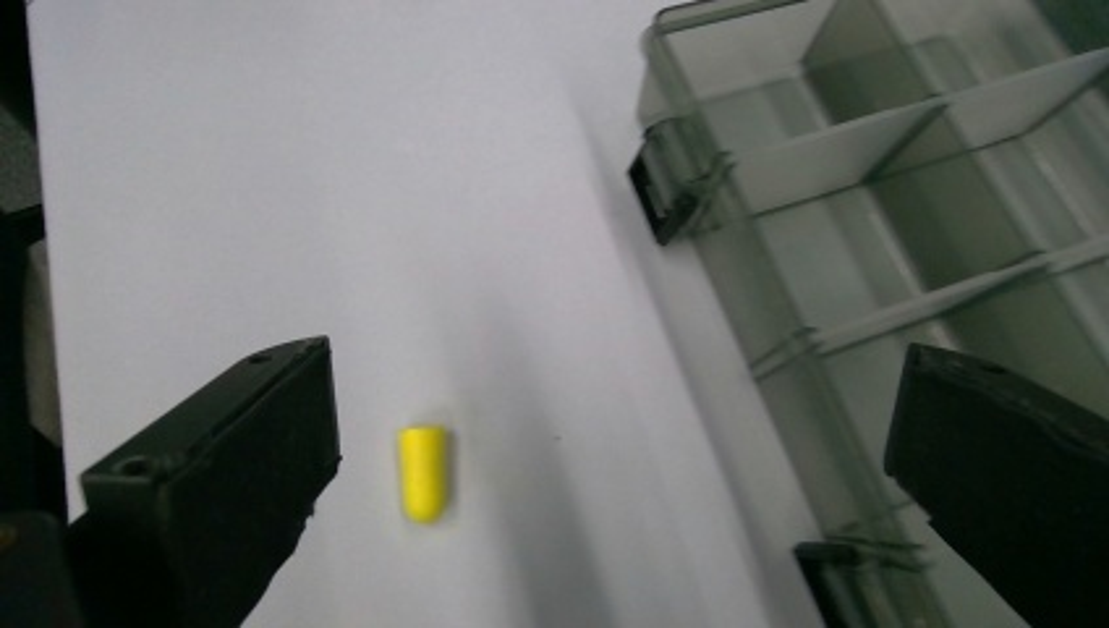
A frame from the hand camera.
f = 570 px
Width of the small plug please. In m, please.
Approx. 0.012 m.
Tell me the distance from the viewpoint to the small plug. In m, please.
Approx. 0.149 m.
